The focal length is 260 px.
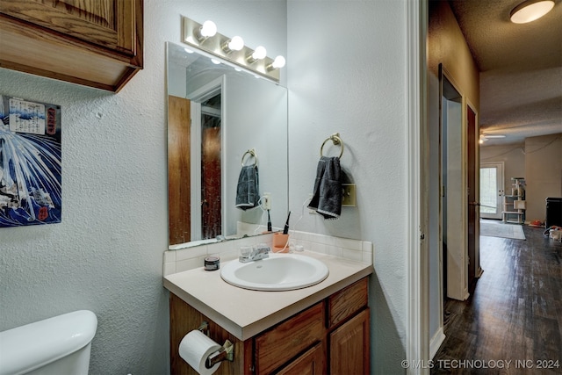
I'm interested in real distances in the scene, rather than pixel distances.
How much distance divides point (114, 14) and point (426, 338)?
5.81ft

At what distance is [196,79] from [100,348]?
48.2 inches

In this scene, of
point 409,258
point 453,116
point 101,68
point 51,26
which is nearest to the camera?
point 51,26

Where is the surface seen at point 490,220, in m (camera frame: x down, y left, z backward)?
(1.06, -6.67, -8.22)

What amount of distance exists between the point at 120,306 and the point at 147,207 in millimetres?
403

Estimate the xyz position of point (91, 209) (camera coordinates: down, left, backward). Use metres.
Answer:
(0.08, 0.71, -0.97)

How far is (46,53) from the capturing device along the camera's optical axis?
2.44ft

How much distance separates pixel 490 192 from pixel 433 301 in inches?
355

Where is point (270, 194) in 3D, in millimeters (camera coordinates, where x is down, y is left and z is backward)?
(45, 70, -1650)

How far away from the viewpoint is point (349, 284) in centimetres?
117

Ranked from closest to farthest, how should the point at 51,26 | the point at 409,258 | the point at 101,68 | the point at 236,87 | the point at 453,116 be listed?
1. the point at 51,26
2. the point at 101,68
3. the point at 409,258
4. the point at 236,87
5. the point at 453,116

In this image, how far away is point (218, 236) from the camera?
1378mm

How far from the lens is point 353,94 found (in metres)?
1.39

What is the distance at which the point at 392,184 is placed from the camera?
125cm

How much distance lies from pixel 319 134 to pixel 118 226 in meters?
1.12

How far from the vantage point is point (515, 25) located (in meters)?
2.23

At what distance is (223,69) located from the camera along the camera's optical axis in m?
1.42

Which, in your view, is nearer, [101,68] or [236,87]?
[101,68]

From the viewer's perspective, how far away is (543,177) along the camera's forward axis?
6.67 meters

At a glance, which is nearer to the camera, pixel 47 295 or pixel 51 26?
pixel 51 26

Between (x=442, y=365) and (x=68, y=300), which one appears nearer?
(x=68, y=300)

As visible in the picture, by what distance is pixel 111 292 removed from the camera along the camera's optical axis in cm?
101

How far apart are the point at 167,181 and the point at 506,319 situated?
109 inches
